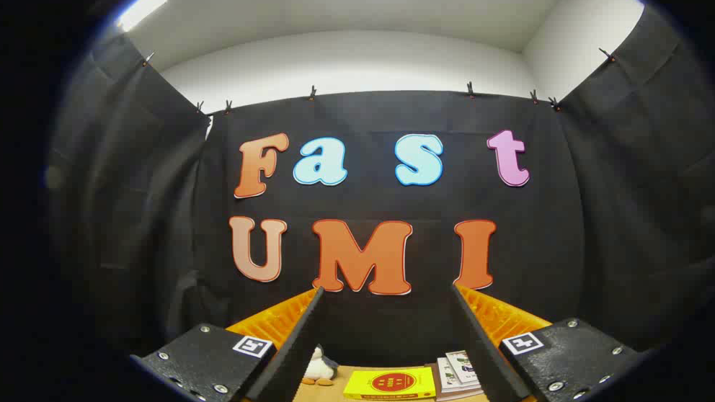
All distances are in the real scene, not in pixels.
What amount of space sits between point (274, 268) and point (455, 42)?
2.40 m

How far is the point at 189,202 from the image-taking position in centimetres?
101.1

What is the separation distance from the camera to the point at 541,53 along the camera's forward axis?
120.3 centimetres

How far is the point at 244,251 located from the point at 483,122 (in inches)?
50.04

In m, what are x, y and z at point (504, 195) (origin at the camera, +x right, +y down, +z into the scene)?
(0.575, -0.020, 0.800)

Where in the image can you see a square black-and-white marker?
(252, 346)

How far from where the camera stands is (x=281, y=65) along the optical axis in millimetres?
1672

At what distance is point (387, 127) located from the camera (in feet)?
3.19

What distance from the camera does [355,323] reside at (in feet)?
2.64

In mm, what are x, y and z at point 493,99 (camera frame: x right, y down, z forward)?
(647, -569, 912)

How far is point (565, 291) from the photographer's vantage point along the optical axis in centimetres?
63.2

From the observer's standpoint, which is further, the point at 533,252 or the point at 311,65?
the point at 311,65

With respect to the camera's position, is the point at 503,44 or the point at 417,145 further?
the point at 503,44

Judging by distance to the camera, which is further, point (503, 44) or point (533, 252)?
point (503, 44)

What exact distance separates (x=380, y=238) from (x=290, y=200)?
1.369 ft

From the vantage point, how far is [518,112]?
33.96 inches

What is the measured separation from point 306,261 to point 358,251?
0.727 feet

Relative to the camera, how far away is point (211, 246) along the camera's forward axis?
1.01 m
